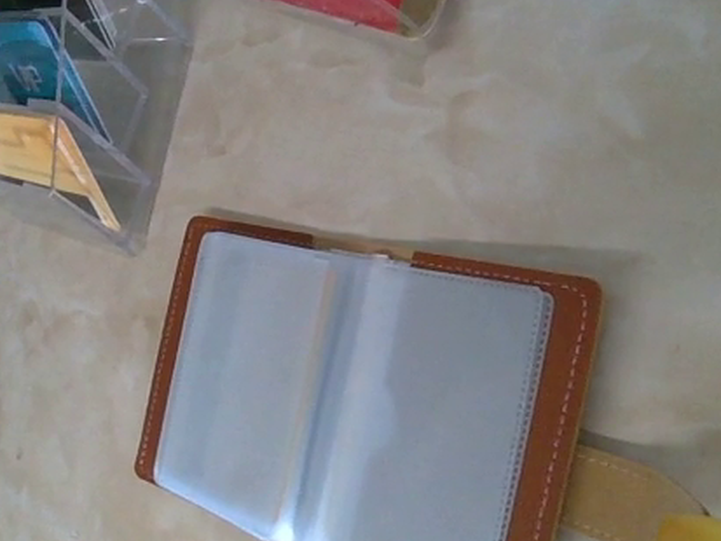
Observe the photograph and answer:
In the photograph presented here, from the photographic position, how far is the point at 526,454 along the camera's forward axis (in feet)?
0.579

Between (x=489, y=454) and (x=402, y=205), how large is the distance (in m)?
0.082

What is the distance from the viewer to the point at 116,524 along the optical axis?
275 millimetres

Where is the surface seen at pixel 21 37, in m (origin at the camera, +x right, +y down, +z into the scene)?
(-0.132, -0.091, 0.260)

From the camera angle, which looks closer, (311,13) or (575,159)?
(575,159)

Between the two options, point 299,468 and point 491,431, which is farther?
point 299,468

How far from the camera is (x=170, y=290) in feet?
0.902

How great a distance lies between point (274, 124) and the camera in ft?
0.838

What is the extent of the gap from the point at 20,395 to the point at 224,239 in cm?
16.2

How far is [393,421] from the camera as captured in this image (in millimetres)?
200

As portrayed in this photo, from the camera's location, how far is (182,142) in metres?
0.282

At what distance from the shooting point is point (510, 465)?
0.585 ft

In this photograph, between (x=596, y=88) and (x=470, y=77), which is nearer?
(x=596, y=88)

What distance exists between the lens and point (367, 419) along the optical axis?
0.205 m

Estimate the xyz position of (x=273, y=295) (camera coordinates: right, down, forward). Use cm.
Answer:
(-3.0, 0.9, 23.0)

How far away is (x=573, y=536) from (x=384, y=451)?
55mm

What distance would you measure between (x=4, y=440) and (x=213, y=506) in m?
0.162

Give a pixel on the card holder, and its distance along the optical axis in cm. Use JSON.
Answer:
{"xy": [362, 407], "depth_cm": 20.6}
